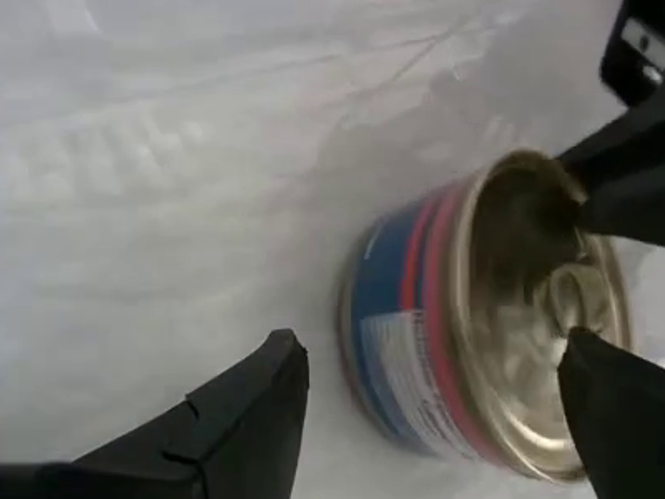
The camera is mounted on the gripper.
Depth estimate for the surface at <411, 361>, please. approximately 0.125 m
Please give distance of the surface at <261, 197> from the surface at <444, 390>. approximately 0.066 m
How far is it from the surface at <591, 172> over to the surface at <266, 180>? approximately 0.098 m
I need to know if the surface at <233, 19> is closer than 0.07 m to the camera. no
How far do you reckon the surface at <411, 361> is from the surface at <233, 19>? approximately 0.100 m
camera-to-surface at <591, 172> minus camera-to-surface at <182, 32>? approximately 0.023 m
